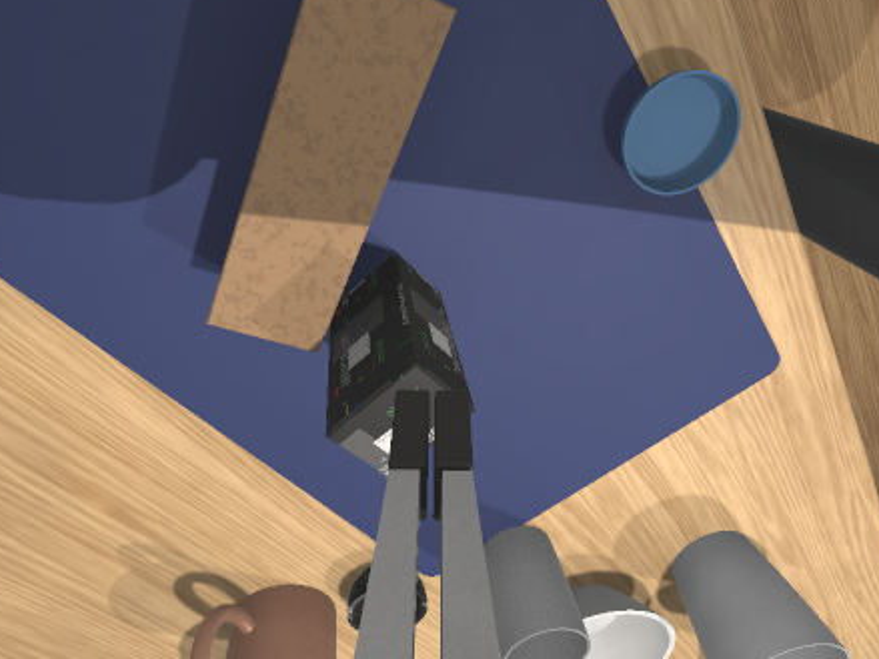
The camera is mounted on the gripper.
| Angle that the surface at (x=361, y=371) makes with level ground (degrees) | 90 degrees |
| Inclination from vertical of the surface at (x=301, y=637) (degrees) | 1 degree |
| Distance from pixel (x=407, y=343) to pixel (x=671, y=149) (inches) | 6.2 inches |
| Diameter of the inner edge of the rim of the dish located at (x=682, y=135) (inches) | 2.0 inches |
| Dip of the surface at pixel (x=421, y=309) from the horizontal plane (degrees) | 90 degrees |
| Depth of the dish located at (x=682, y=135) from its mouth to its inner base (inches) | 0.3 inches |
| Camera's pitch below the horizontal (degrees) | 56 degrees |
